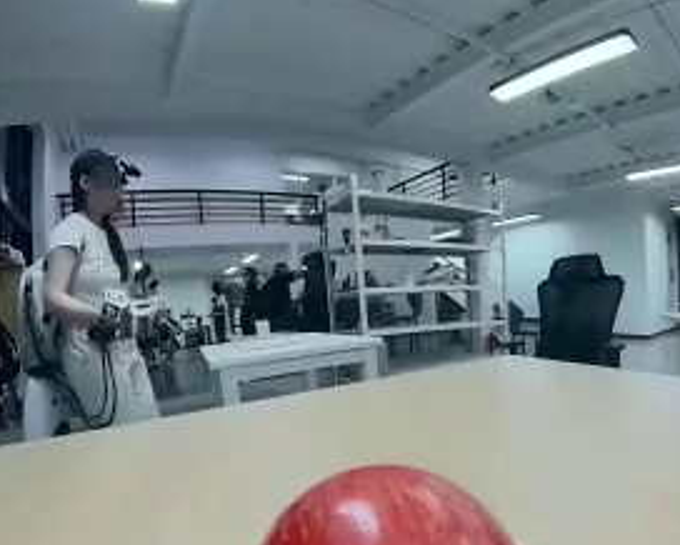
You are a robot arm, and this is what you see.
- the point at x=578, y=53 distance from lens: 86 inches
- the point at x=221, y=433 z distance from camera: 16 inches
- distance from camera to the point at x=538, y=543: 6 inches
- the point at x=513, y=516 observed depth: 7 inches
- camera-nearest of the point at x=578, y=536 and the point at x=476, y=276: the point at x=578, y=536
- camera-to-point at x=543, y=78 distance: 100 inches
